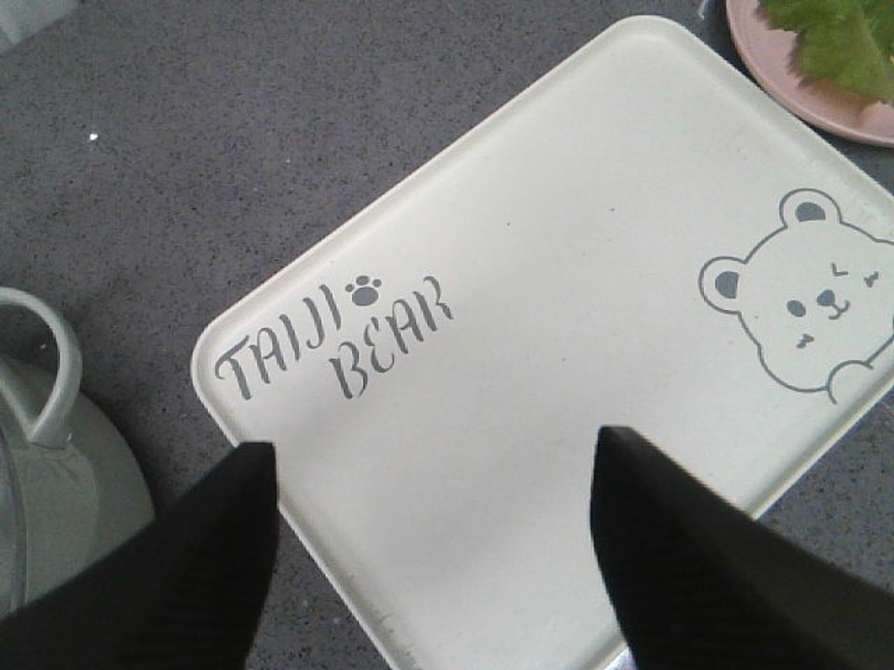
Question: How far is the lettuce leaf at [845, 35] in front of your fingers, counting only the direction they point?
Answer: 35.6 cm

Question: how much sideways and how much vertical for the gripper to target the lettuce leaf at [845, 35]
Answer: right by 26.3 cm; up by 7.0 cm

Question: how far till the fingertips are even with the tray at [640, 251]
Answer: 28.7 cm

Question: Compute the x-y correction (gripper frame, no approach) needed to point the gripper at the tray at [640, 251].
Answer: right by 12.8 cm; down by 4.9 cm

